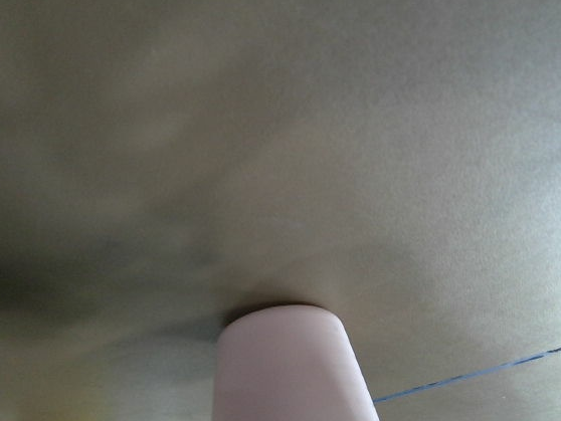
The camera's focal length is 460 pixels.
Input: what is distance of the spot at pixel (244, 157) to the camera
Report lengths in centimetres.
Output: ~12.0 cm
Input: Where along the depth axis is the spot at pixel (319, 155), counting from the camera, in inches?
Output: ~4.9 in
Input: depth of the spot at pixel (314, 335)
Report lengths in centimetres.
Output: ~18.5 cm
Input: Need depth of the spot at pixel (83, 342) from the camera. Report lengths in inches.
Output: ~7.9 in
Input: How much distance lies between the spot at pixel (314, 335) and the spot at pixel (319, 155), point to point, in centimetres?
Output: ~8.9 cm
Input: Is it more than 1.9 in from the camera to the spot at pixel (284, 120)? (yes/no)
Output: Yes
